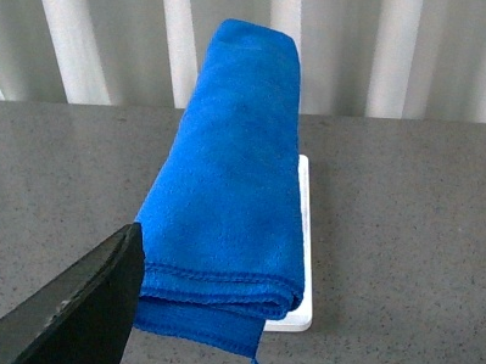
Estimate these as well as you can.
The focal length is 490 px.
Side offset from my fingertips to the towel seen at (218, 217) in inches? Roughly is fine. Leave out the unit. Positive means right.
Answer:
-2
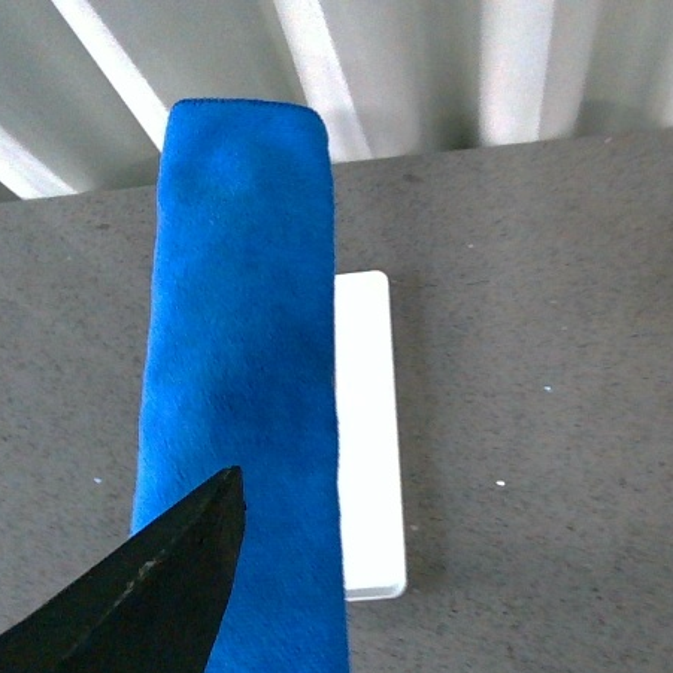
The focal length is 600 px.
Side offset from my fingertips to the towel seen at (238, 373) in inches? Roughly is fine. Leave out the unit. Positive means right.
Answer:
-4
